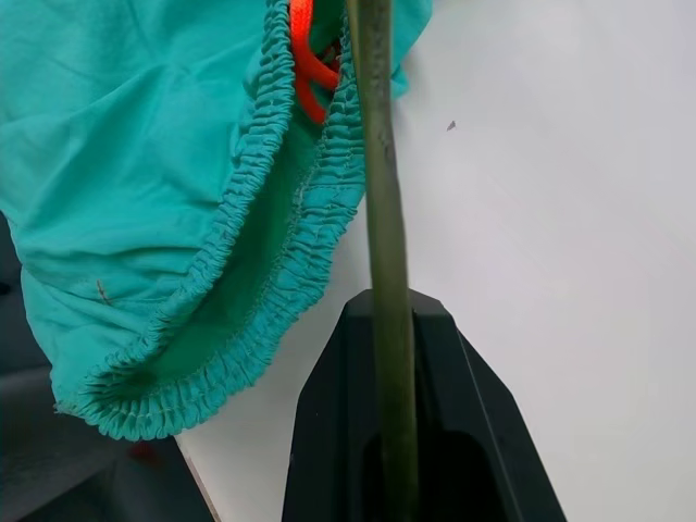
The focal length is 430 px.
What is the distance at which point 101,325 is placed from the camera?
0.399 ft

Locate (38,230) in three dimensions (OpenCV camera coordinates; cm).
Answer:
(-9.2, -0.9, 12.8)

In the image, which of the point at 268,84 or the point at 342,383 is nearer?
the point at 342,383

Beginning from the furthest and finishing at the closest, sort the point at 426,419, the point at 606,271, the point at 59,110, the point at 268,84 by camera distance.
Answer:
the point at 606,271 > the point at 59,110 > the point at 268,84 > the point at 426,419

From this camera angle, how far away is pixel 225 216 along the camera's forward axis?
10.4cm

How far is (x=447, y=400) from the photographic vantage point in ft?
0.21

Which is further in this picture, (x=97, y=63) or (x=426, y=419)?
(x=97, y=63)

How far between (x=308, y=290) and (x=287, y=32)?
0.203 ft

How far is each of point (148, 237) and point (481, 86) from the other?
17.6 centimetres

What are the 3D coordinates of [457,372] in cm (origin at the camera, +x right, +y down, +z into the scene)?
(1.8, 1.7, 6.7)

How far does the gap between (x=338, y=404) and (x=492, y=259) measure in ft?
0.50

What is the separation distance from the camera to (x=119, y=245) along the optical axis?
121 millimetres

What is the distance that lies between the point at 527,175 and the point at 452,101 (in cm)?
5.2

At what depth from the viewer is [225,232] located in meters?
0.10

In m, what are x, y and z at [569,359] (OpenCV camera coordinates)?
(0.105, 0.046, 0.196)

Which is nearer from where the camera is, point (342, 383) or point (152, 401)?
point (342, 383)

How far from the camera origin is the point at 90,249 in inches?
4.82

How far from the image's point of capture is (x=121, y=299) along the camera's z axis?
0.12m

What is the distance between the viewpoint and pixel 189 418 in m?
0.10

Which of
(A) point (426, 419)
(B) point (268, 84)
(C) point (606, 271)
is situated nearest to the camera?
(A) point (426, 419)

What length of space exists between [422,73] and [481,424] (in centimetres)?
18.6

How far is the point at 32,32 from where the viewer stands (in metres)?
0.14
